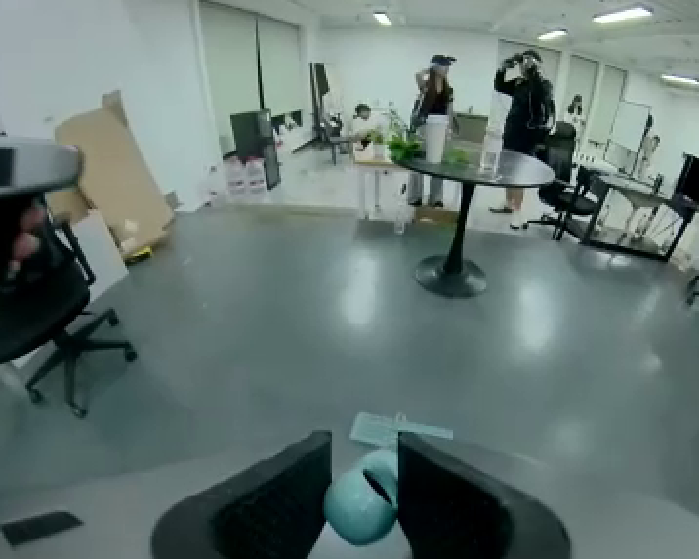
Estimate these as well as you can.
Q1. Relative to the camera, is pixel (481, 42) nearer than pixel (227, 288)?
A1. No

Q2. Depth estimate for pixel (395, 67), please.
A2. 453 cm

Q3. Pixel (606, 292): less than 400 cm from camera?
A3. Yes

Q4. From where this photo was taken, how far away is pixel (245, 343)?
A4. 137 cm

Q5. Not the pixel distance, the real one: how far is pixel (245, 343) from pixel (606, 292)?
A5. 230 cm

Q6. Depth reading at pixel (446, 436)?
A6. 95 cm

